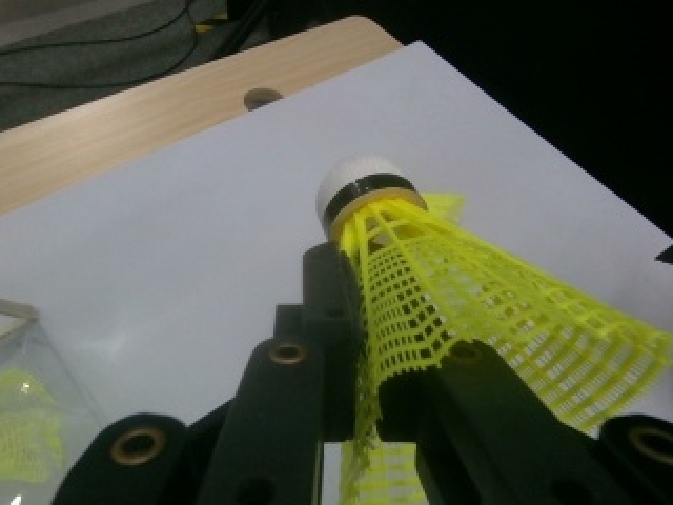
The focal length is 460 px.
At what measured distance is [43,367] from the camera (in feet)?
0.937

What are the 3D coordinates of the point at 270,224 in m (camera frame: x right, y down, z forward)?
(-0.059, -0.025, 0.397)

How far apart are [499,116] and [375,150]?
0.625 ft

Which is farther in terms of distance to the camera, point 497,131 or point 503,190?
point 497,131

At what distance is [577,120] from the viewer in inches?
34.38

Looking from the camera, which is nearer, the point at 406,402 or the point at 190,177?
the point at 406,402

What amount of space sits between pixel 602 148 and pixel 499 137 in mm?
410

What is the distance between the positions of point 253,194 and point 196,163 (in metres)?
0.060

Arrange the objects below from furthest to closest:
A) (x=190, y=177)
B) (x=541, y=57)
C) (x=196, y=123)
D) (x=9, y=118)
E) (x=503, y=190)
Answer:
(x=9, y=118) > (x=541, y=57) > (x=503, y=190) > (x=196, y=123) > (x=190, y=177)

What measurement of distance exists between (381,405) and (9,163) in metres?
0.434

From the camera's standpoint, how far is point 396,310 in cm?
8.5

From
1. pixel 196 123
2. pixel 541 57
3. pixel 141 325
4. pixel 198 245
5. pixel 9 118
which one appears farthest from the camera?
pixel 9 118

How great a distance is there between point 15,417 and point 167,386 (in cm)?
8.8

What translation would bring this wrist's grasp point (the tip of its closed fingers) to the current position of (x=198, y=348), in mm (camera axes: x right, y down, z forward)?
(-102, 61, 209)

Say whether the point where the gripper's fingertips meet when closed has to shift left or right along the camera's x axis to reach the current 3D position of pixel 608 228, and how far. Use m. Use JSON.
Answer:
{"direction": "right", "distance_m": 0.293}

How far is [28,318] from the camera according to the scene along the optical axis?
0.296m

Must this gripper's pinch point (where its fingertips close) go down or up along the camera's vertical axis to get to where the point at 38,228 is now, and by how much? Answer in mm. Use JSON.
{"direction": "up", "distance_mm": 26}

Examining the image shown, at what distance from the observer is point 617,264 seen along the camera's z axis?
48.9 centimetres

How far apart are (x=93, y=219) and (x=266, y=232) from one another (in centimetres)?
13.9

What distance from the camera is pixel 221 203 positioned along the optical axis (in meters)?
0.394

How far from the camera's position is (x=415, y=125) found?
523 millimetres

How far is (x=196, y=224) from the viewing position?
37.6 centimetres

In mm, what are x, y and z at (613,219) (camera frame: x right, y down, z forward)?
(304, -36, 523)

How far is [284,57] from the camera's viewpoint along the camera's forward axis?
558 mm

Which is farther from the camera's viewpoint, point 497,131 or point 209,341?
point 497,131

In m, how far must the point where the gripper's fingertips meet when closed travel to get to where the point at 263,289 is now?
0.257

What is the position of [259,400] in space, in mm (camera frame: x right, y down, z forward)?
(-11, 20, 62)
